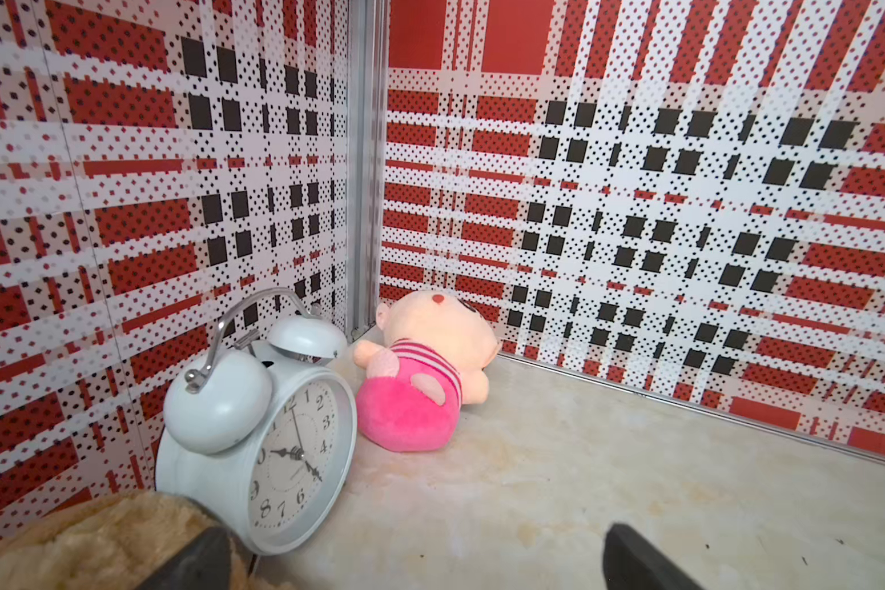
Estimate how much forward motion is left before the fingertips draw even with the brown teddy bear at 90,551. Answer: 1.1 inches
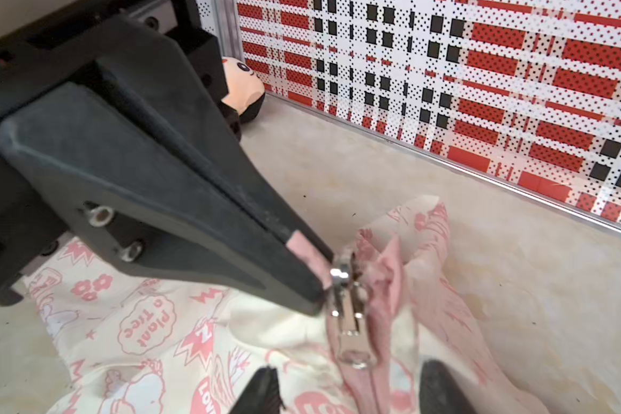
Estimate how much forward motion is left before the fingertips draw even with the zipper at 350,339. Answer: 0.5 inches
